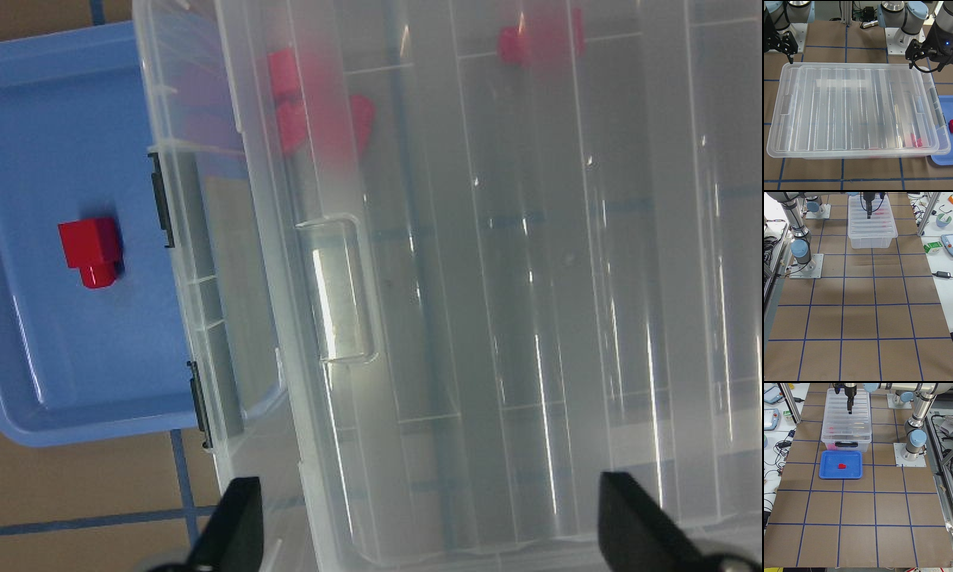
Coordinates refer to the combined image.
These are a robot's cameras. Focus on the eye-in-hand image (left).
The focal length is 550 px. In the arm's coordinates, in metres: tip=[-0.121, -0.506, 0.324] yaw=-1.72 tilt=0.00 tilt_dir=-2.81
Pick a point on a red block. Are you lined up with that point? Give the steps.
Red block: at (89, 247)
Going straight down, the gripper lands at: (401, 312)
Gap right in the picture ≈ -0.250 m
Gap up in the picture ≈ 0.063 m
Picture right, in the arm's axes = (cos(yaw), sin(yaw)) = (cos(-1.72), sin(-1.72)) = (-0.149, -0.989)
Picture up, in the arm's axes = (-sin(yaw), cos(yaw)) = (0.989, -0.149)
Move = gap right * picture right + gap up * picture up = -0.250 * (-0.149, -0.989) + 0.063 * (0.989, -0.149) = (0.100, 0.238) m
Target = tip + move = (-0.121, -0.506) + (0.100, 0.238) = (-0.021, -0.268) m
Distance to move = sqrt(0.100^2 + 0.238^2) = 0.258 m
Lined up (within 0.02 m)? 0.258 >= 0.02, so no
